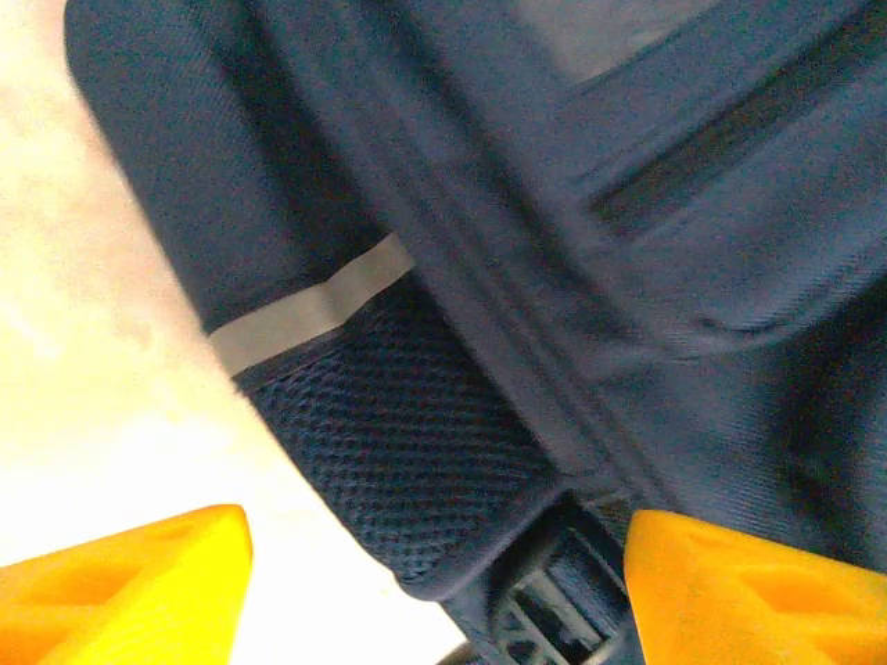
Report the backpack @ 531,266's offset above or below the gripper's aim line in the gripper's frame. 3.6 centimeters up
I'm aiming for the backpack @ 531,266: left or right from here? Right
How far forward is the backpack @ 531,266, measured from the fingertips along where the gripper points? 3.9 centimeters
